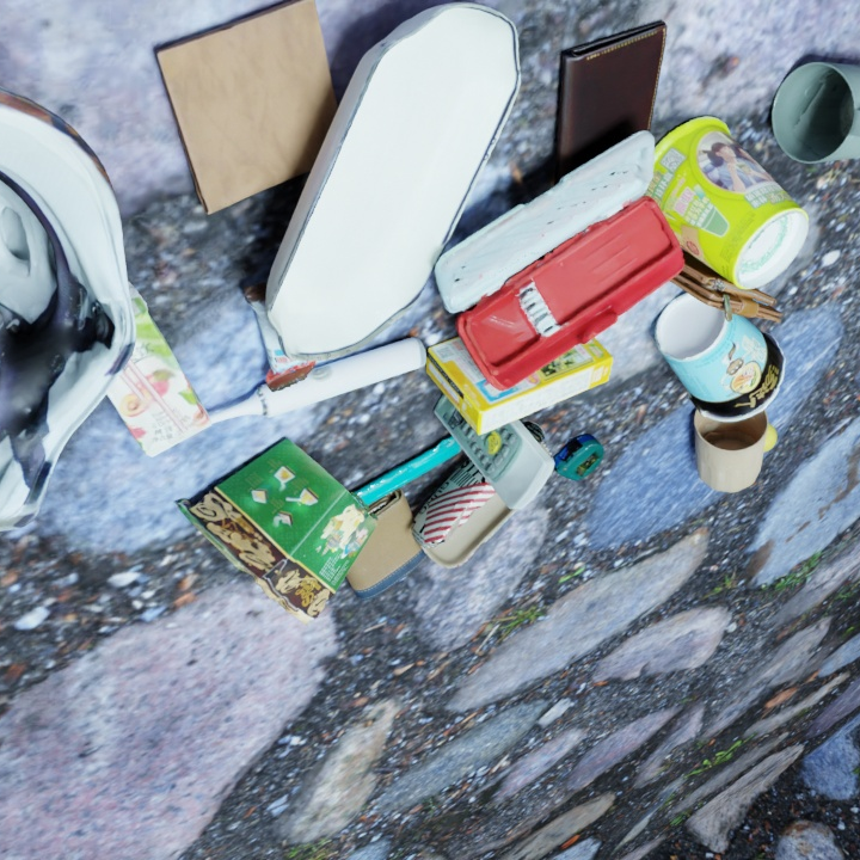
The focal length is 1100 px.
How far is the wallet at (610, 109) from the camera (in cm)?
84.4
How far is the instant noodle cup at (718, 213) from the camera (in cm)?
92.9
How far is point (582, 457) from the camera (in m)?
1.171
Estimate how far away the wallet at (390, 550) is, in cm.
106.7
